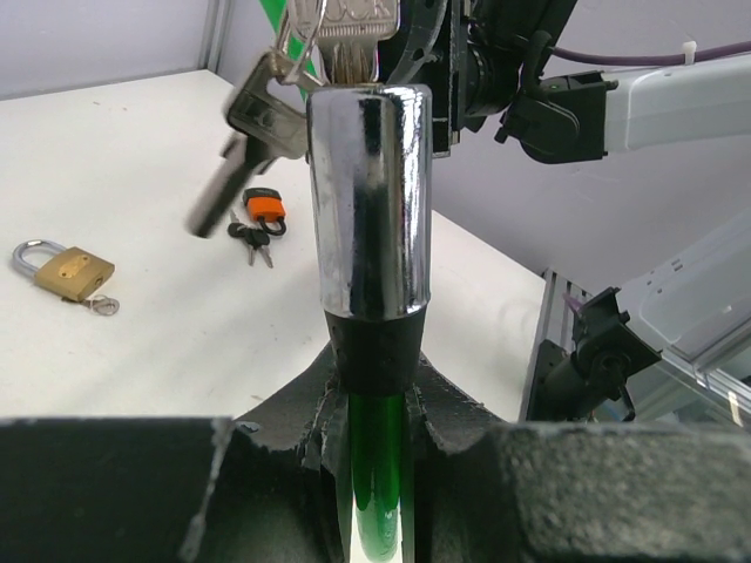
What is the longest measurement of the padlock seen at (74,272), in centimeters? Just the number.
7.5
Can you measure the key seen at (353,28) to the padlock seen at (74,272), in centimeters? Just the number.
40.4
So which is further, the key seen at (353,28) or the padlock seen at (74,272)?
padlock
